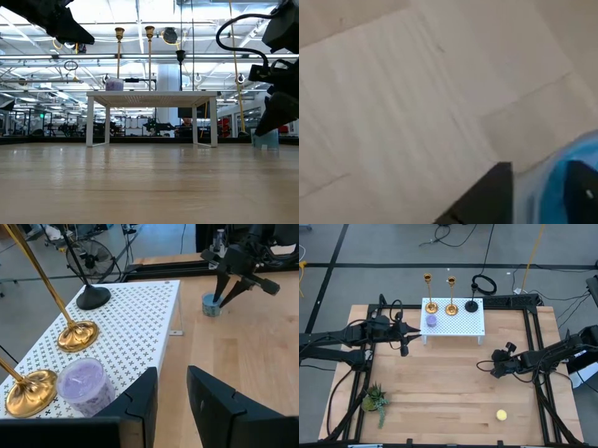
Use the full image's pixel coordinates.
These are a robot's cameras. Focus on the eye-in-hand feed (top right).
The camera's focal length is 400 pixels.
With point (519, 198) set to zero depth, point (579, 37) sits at 2.6 centimetres.
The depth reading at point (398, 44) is 15.3 centimetres.
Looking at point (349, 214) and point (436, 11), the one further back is point (436, 11).
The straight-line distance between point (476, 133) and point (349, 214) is 5.1 centimetres.
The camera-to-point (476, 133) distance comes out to 14.7 centimetres.
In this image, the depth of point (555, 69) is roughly 16.0 centimetres.
